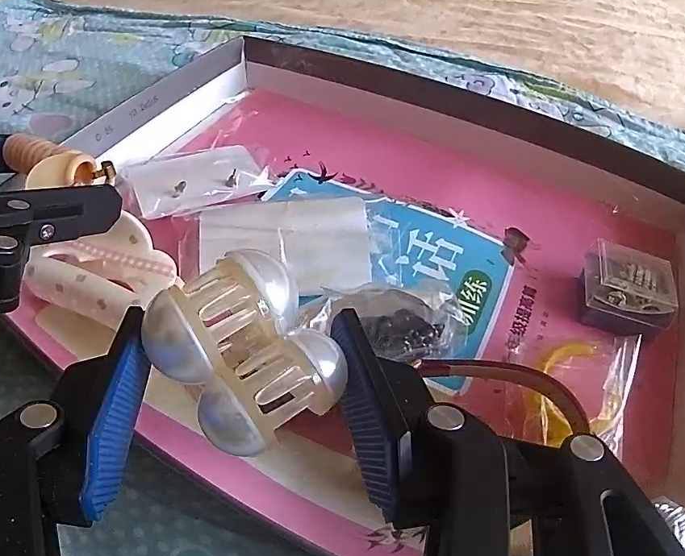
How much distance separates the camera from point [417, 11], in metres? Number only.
0.42
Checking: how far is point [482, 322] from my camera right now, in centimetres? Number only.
20
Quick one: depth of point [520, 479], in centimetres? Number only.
8
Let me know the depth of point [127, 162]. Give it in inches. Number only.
10
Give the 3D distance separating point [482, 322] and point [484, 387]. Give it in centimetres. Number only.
3
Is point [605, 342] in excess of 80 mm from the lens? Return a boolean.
True
